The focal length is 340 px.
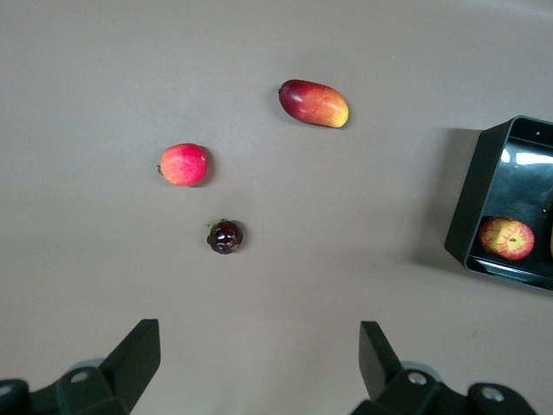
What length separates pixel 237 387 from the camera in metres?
0.68

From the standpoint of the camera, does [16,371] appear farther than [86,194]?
Yes

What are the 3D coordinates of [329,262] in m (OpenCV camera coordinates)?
(0.100, 0.104, 0.635)

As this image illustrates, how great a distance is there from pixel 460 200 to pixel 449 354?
0.29m

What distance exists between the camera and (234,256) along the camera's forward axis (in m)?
0.65

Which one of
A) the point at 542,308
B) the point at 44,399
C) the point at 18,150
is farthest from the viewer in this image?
the point at 18,150

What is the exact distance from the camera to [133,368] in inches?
4.91

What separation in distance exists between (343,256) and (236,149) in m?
0.28

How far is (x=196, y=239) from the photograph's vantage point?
650mm

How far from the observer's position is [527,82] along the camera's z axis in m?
0.57

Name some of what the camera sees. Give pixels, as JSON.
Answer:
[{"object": "box", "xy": [488, 197]}]

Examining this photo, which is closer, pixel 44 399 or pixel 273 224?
pixel 44 399

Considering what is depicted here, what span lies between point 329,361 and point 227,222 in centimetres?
33.8

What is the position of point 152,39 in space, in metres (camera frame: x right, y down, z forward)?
(-0.224, -0.303, 0.612)

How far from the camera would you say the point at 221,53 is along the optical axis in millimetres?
604

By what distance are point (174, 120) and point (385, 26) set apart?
40.4 cm

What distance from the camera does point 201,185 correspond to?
2.087ft

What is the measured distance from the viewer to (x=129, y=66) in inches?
24.45
